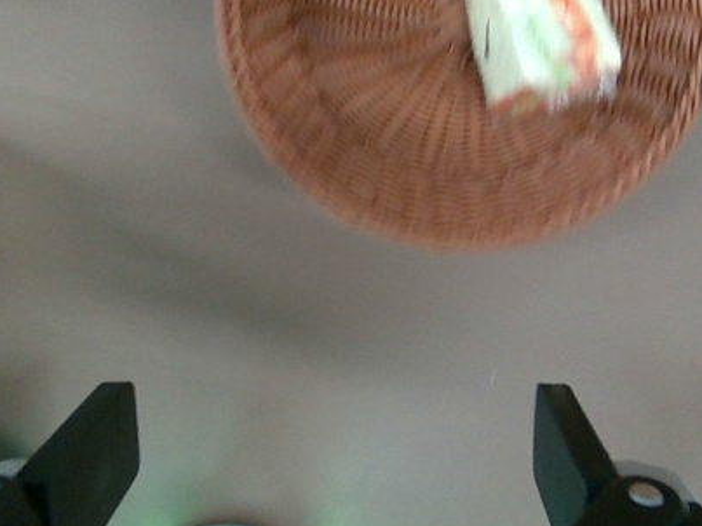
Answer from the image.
What's the distance between the gripper's fingertips and the basket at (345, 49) (centimeters)?

31.1cm

